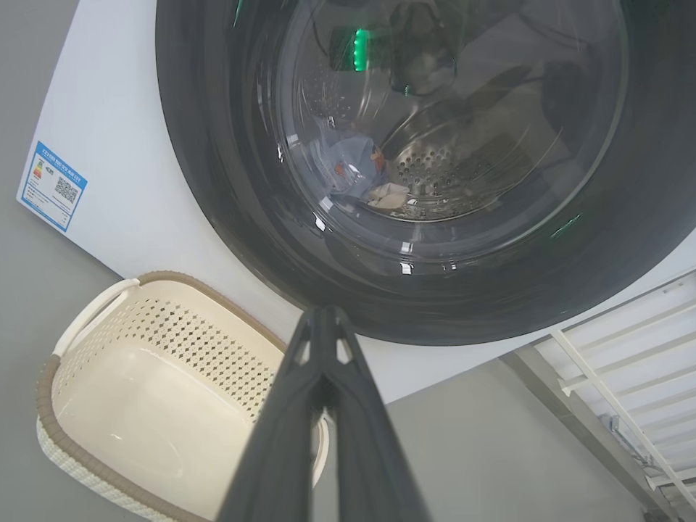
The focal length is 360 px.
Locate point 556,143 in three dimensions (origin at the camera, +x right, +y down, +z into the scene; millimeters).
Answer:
(188, -107, 324)

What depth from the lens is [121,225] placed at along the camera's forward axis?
16.49 inches

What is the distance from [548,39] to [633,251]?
0.195 metres

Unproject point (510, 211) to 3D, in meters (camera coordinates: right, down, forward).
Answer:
(0.162, -0.050, 0.363)

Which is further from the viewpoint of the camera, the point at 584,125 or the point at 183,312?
the point at 183,312

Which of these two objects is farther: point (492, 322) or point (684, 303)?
point (684, 303)

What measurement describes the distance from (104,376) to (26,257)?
0.180 metres

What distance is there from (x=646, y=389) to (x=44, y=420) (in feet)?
4.644

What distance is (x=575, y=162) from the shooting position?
1.049ft

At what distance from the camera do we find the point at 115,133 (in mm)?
349

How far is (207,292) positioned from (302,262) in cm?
14.0

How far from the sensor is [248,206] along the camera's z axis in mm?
345

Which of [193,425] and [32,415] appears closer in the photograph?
[32,415]

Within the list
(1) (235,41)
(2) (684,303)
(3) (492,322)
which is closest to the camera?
(1) (235,41)

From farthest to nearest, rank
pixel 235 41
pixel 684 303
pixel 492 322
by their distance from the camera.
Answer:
pixel 684 303 → pixel 492 322 → pixel 235 41

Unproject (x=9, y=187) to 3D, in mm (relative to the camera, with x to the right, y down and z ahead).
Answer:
(-455, -98, 435)

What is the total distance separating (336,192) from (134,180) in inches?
8.87

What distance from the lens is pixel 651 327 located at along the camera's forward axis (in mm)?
999

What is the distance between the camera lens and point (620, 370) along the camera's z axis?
1.071m

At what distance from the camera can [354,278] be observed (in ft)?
1.264

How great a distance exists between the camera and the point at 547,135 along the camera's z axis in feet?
1.068

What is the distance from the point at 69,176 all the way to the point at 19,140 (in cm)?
19.2

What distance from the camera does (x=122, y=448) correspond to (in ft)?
1.272
